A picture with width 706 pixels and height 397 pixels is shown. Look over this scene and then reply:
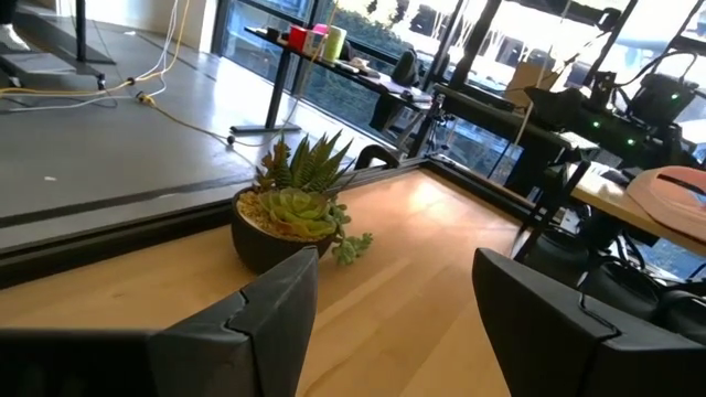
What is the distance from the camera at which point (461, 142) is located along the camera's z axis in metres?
3.072

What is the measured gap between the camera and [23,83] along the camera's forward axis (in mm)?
2285

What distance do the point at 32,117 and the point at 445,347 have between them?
2.653 m

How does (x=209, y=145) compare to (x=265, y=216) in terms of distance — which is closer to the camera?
(x=265, y=216)

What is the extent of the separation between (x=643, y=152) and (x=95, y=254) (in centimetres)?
74.5

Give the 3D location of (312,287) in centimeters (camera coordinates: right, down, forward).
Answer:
(-1.2, 2.4, 9.8)

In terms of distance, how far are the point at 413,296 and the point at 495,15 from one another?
3.344ft

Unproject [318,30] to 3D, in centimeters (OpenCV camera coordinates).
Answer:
(-25.7, -116.0, 240.2)

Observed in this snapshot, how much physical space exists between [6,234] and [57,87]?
1.665 m

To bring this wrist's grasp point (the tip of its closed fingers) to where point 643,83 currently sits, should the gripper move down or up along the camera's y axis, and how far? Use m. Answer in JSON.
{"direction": "up", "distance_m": 0.212}

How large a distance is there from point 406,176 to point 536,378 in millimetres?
669

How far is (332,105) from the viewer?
3836 millimetres

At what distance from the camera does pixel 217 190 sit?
2.038 m

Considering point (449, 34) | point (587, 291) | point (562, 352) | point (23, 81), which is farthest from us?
point (449, 34)

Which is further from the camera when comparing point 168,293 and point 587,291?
point 587,291

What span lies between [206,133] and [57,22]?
2462mm

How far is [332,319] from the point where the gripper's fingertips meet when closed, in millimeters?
228

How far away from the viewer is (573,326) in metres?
0.061

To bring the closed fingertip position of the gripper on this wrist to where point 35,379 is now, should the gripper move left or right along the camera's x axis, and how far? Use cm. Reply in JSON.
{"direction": "left", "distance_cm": 4.2}

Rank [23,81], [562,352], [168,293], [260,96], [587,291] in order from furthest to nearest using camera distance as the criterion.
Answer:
[260,96]
[23,81]
[587,291]
[168,293]
[562,352]

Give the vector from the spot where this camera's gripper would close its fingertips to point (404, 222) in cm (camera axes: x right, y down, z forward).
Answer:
(6.2, 1.2, 43.1)

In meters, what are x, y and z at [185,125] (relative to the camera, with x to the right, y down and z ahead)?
(-1.282, -0.578, 2.671)

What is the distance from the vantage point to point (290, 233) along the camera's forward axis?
30.3 cm

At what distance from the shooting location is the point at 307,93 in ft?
13.157

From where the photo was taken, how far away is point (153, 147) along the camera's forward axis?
87.41 inches

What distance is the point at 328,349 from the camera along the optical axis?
0.946 feet

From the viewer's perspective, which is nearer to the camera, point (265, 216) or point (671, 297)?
point (265, 216)
